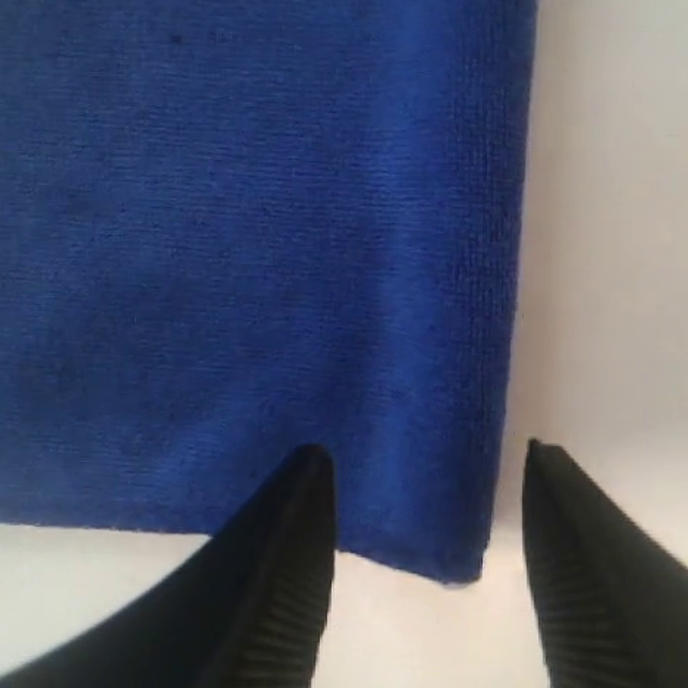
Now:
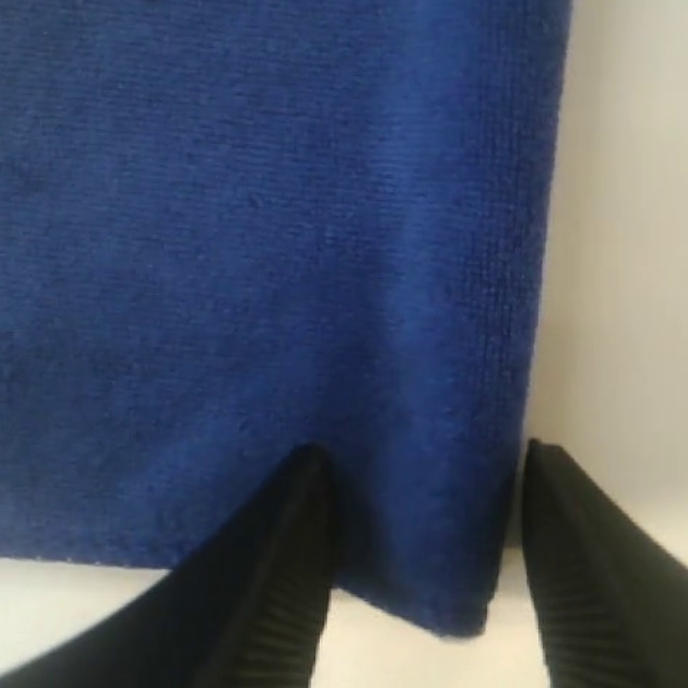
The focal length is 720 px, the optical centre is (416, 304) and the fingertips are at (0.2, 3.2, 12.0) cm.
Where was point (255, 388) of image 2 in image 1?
[272, 372]
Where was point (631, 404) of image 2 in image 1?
[609, 362]
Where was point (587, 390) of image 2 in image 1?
[569, 352]
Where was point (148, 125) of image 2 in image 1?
[176, 149]
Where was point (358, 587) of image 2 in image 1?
[363, 548]
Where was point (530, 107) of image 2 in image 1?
[500, 121]
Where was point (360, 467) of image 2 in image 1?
[363, 439]
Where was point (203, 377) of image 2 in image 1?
[226, 364]
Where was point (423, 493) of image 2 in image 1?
[420, 459]
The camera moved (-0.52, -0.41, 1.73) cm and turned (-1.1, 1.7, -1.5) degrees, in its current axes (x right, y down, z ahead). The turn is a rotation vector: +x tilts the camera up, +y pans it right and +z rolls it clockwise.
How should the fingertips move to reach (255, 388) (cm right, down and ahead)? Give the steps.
In image 1: (272, 372)
Lens distortion: small
With the camera's turn undone = (272, 372) rotated by (1.1, -1.7, 1.5) degrees = (248, 354)
Parallax in y = 354 - 388 = -34 px
Pixels from centre = 354 - 304 = 50 px
Depth = (focal length × move down - pixels from centre × move ahead) / parallax = (720 × (-0.41) - 50 × 1.73) / (-34) = (-295.2 - 86.5) / (-34) = -381.7 / (-34) = 11.2 cm
Right of the camera = (x - centre x) × depth / focal length = (255 - 416) × 11.2 / 720 = -2.5 cm
Down from the camera = (y - centre y) × depth / focal length = (388 - 304) × 11.2 / 720 = 1.3 cm
Offset = (right, down, depth) - fingertips = (-2.5, 1.3, 11.2) - (0.2, 3.2, 12.0) = (-2.7, -1.9, -0.8) cm
If I closed now, would that point be between the fingertips? no
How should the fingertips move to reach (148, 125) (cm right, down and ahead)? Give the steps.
In image 1: (176, 149)
Lens distortion: small
With the camera's turn undone = (176, 149) rotated by (1.1, -1.7, 1.5) degrees = (155, 126)
Parallax in x = 155 - 148 = 7 px, too small to triangulate
Estimated depth ≈ 11.6 cm
Right of the camera = (x - centre x) × depth / focal length = (148 - 416) × 11.6 / 720 = -4.3 cm
Down from the camera = (y - centre y) × depth / focal length = (125 - 304) × 11.6 / 720 = -2.9 cm
Offset = (right, down, depth) - fingertips = (-4.3, -2.9, 11.6) - (0.2, 3.2, 12.0) = (-4.5, -6.1, -0.4) cm
If I closed now, would that point be between the fingertips? no
